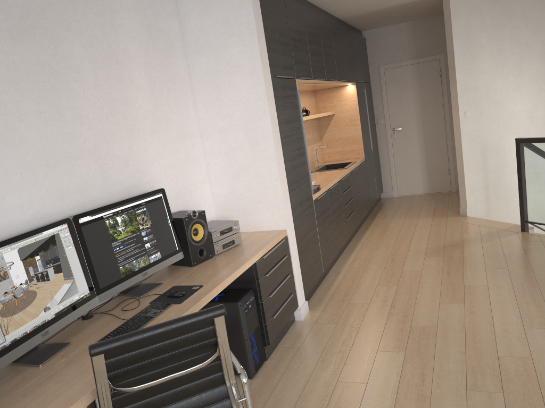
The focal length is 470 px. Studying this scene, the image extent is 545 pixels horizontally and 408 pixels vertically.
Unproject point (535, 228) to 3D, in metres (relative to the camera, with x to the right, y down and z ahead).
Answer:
(3.62, 0.33, 6.49)

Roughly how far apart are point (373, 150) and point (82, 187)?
5.53 m

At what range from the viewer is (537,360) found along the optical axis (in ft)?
8.94

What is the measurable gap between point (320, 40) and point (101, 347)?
4190 mm

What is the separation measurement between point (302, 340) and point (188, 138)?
1707 millimetres

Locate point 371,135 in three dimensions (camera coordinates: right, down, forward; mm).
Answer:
(1497, -1045, 7158)

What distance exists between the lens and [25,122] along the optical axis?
2.23 metres

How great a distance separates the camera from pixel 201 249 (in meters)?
3.10

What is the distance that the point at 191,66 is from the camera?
3.60 metres

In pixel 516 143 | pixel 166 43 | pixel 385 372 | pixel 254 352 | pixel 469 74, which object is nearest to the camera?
pixel 385 372

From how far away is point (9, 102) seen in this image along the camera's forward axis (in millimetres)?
2156

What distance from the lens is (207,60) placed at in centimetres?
354

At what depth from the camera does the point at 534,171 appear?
188 inches

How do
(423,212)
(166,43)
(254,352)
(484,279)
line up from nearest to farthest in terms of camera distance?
1. (254,352)
2. (166,43)
3. (484,279)
4. (423,212)

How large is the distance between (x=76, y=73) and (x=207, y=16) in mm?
1273

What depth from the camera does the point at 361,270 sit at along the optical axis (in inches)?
183

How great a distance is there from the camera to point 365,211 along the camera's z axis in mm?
6389

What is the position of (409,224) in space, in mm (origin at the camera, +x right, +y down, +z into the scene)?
(1737, 268, 6006)

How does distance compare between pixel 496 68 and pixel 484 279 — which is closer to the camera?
pixel 484 279

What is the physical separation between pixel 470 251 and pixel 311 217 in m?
1.73

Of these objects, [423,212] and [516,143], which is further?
[423,212]

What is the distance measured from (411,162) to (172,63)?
16.9ft

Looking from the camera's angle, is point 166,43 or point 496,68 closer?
point 166,43
